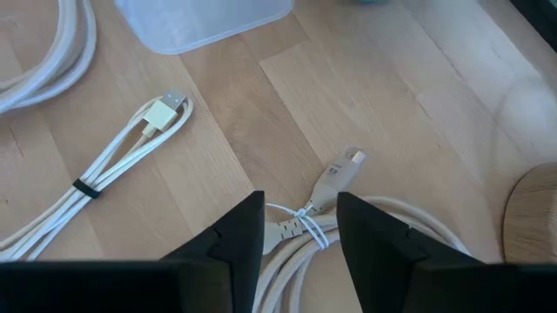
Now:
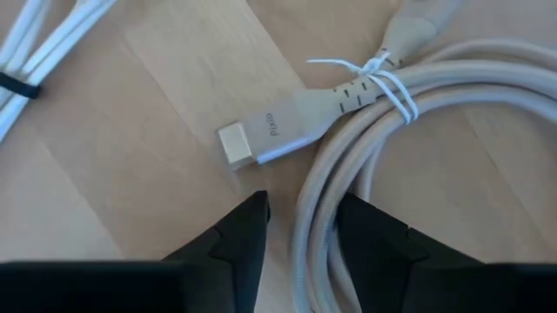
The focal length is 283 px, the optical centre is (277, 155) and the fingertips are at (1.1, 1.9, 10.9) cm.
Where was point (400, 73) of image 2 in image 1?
[317, 218]
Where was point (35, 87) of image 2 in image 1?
[98, 192]
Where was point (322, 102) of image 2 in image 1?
[271, 230]
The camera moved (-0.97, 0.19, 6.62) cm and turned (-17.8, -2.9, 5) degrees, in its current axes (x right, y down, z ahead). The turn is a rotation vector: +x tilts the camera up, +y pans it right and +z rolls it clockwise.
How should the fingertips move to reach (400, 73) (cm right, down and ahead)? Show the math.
In image 1: (317, 218)
Lens distortion: small
Corrected for the turn = (317, 218) rotated by (17.8, 2.9, -5) degrees = (332, 125)
Parallax in x = 332 − 400 = -68 px
Pixels from centre = 332 − 277 = 55 px
Depth = (focal length × move right − pixels from centre × move ahead) / parallax = (283 × (-0.97) − 55 × 6.62) / (-68) = (-274.51 − 364.1) / (-68) = -638.61 / (-68) = 9.4 cm
Right of the camera = (x − centre x) × depth / focal length = (400 − 277) × 9.4 / 283 = 4.1 cm
Down from the camera = (y − centre y) × depth / focal length = (73 − 155) × 9.4 / 283 = -2.7 cm
Offset = (right, down, depth) − fingertips = (4.1, -2.7, 9.4) − (1.1, 1.9, 10.9) = (3.0, -4.6, -1.5) cm
If I closed now, would that point be between the fingertips? no
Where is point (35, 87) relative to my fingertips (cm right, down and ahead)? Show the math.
In image 1: (98, 192)
Lens distortion: small
Corrected for the turn = (98, 192) rotated by (17.8, 2.9, -5) degrees = (117, 118)
Parallax in x = 117 − 35 = 82 px
Pixels from centre = 117 − 277 = -160 px
Depth = (focal length × move right − pixels from centre × move ahead) / parallax = (283 × (-0.97) − (-160) × 6.62) / 82 = (-274.51 − (-1059.2)) / 82 = 784.69 / 82 = 9.6 cm
Right of the camera ≈ -8.3 cm
Down from the camera ≈ -2.4 cm
Offset = (right, down, depth) − fingertips = (-8.3, -2.4, 9.6) − (1.1, 1.9, 10.9) = (-9.4, -4.3, -1.3) cm
If I closed now, would that point be between the fingertips? no
